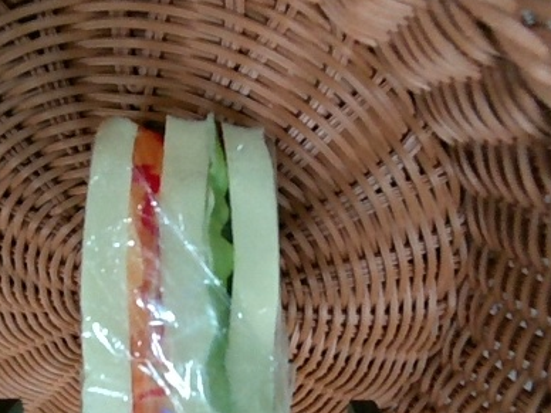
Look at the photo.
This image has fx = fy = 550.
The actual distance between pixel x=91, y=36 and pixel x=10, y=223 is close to 0.074 m.
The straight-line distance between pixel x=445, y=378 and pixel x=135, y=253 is 0.131 m.
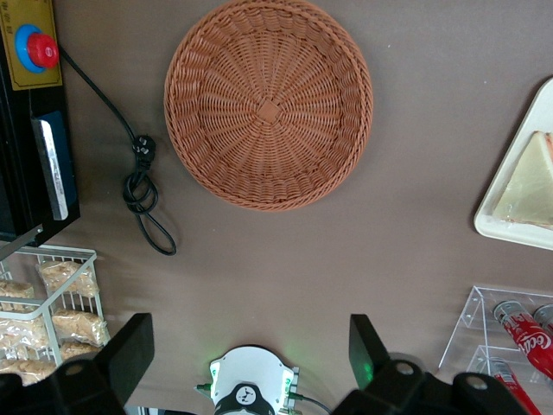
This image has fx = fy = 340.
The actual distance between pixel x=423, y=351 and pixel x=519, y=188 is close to 0.383 m.
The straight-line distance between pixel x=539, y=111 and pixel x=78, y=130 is 0.719 m.
